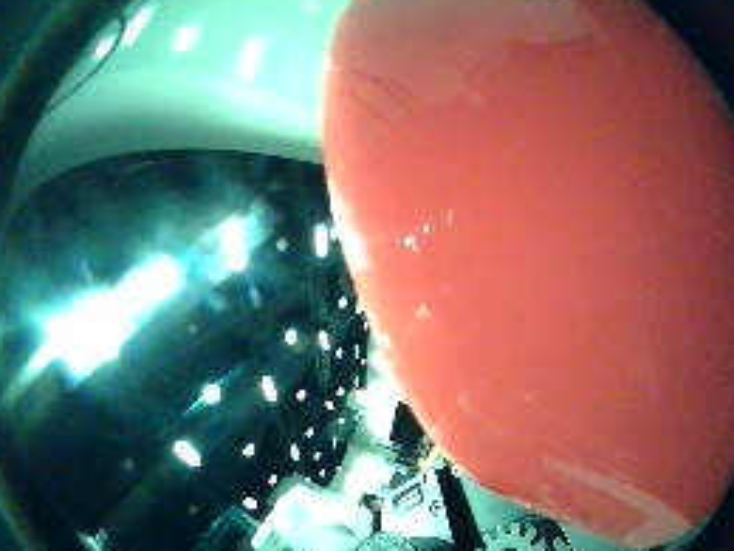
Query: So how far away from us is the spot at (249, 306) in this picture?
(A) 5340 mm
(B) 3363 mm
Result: B
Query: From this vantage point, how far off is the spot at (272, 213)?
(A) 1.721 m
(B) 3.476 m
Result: B
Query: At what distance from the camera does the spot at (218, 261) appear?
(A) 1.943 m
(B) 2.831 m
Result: B
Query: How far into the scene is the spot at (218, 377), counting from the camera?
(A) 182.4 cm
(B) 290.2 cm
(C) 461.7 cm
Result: B
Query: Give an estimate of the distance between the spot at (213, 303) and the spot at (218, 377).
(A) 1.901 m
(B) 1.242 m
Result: B
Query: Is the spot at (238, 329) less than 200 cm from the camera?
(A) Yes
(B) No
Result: B
